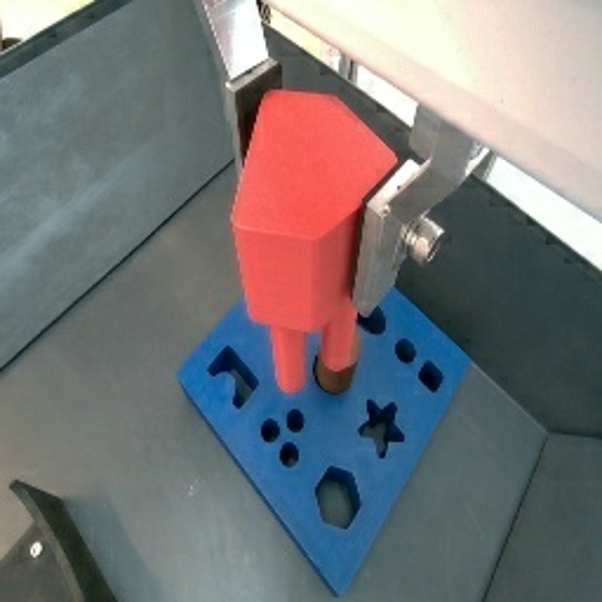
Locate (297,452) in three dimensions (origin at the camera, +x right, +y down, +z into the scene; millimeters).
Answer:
(3, 115, 371)

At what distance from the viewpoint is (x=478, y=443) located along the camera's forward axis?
0.416 m

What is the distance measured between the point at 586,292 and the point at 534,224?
0.065 meters

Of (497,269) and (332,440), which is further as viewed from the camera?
(497,269)

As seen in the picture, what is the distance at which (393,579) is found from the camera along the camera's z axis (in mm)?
363

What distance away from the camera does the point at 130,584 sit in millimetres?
359

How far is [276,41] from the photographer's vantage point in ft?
1.539

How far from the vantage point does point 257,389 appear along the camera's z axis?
386 mm

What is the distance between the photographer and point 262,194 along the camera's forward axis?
115 millimetres

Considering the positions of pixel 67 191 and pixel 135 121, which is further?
pixel 135 121

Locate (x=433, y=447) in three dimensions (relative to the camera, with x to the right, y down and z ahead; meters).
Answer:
(0.158, 0.125, 0.414)

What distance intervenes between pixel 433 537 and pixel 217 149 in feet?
1.590

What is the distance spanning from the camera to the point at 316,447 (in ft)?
1.193

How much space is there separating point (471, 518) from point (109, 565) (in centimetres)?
37.5

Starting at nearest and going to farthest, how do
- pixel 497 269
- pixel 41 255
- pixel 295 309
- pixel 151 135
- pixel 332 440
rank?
1. pixel 295 309
2. pixel 332 440
3. pixel 497 269
4. pixel 41 255
5. pixel 151 135

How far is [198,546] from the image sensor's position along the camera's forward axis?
372mm

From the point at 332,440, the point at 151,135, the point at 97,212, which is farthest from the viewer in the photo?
the point at 151,135

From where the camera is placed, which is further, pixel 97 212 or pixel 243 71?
pixel 97 212

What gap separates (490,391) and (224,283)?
350mm

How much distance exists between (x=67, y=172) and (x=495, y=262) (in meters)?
0.519

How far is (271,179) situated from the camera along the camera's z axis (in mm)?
117

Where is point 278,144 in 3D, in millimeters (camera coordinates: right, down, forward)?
(-5, -40, 125)

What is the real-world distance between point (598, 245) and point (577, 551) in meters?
0.325
